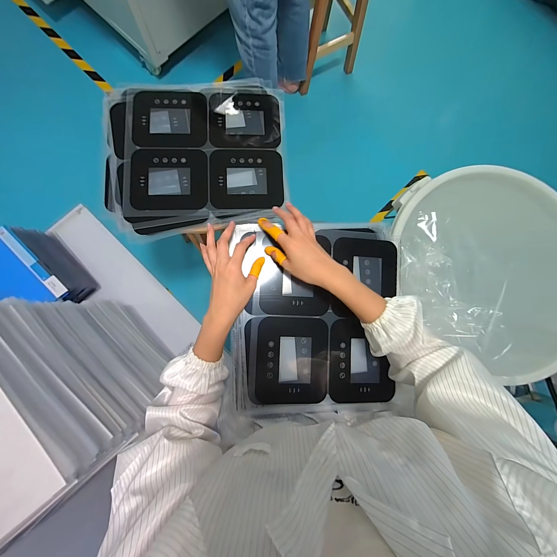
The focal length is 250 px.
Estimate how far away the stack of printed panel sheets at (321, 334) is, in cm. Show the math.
Edges: (317, 224), (317, 410)
Real size ≈ 33.8 cm
Size in pixels = 410 − 224 = 186 px
Depth = focal length × real size ÷ size in pixels = 250 × 33.8 ÷ 186 = 45.4 cm
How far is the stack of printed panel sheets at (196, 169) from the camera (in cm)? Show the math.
Edges: (105, 160), (283, 160)
Real size ≈ 36.5 cm
Size in pixels = 283 − 105 = 178 px
Depth = focal length × real size ÷ size in pixels = 250 × 36.5 ÷ 178 = 51.3 cm
